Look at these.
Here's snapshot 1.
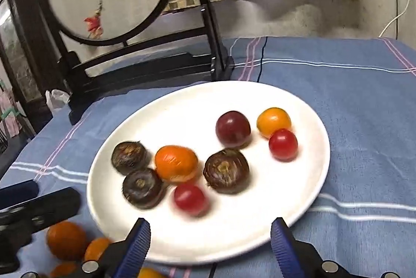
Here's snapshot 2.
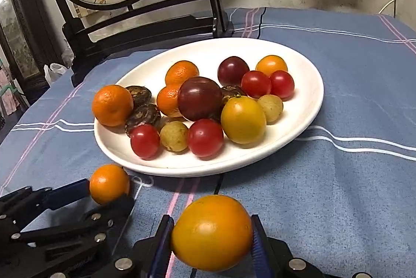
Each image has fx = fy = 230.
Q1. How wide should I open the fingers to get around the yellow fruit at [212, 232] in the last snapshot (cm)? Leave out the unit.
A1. 3.8

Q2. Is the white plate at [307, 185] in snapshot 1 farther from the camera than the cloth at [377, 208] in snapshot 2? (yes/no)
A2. Yes

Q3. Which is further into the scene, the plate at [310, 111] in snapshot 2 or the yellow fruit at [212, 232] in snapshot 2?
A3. plate

